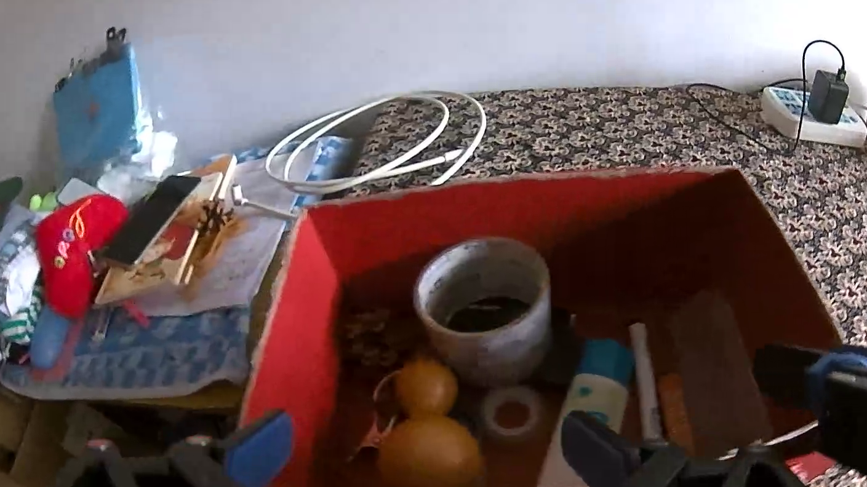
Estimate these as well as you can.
Input: What depth does the camera see the power strip at 779,104 at?
Output: 431 millimeters
Input: More than 50 millimeters wide: is that true of the small tape roll at 519,396?
Output: no
Input: what depth is the small tape roll at 519,396 at
Output: 289 millimeters
